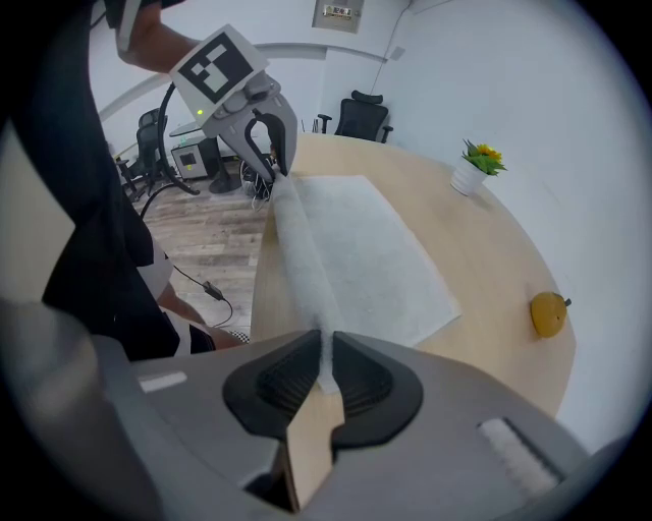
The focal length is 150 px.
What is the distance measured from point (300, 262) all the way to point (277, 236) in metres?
0.058

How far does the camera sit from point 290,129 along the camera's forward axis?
0.566ft

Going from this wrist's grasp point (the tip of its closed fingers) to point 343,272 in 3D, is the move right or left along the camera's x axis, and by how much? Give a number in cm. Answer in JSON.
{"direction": "right", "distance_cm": 2.4}

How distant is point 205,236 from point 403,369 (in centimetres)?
151.2

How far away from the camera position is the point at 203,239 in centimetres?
107.4

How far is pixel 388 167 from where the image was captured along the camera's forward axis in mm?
370

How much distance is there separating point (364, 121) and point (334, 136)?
140.6cm

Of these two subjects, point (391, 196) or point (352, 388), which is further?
point (391, 196)

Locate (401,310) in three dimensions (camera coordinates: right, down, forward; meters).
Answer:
(0.076, 0.057, 0.147)

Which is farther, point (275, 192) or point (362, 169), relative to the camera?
point (362, 169)

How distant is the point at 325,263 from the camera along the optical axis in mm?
170

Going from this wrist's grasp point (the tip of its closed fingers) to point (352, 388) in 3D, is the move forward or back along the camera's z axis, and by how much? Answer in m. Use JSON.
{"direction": "back", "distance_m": 0.032}

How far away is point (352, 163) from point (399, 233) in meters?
0.242

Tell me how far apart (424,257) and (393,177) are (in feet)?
0.785

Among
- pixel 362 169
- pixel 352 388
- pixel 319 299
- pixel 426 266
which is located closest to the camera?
pixel 352 388

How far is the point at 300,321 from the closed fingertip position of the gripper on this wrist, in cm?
3.2

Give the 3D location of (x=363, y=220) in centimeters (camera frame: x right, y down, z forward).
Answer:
(5.1, -5.3, 22.0)

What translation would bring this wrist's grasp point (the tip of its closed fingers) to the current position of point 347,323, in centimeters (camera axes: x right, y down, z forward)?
(2.5, 0.9, 2.9)

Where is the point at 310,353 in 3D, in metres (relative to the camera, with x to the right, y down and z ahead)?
(-0.012, 0.064, 0.090)

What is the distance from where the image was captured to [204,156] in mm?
1307

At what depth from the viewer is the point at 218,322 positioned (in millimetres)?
774

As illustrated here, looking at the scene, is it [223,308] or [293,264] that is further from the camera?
[223,308]

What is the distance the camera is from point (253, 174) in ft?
3.914

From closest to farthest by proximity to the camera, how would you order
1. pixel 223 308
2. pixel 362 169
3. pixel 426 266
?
pixel 426 266 → pixel 362 169 → pixel 223 308

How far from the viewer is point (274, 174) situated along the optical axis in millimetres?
210

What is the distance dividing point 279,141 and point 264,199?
1.434m

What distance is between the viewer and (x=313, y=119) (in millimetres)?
1521
